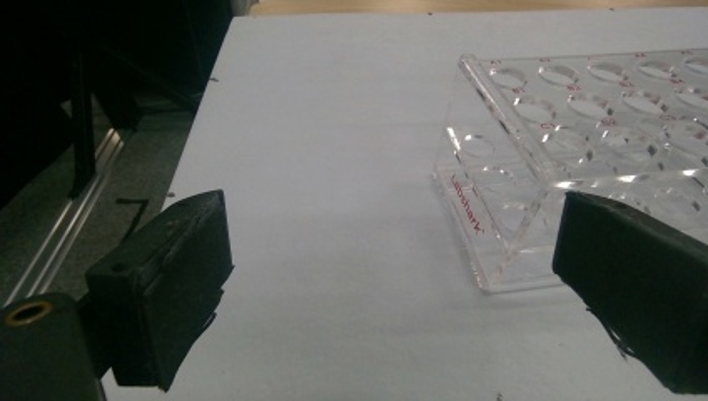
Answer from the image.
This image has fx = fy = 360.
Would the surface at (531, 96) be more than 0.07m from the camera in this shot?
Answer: Yes
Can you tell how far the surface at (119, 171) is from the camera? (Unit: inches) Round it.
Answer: 46
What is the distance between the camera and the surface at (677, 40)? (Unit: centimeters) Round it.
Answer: 34
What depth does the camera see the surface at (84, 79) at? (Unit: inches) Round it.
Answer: 42
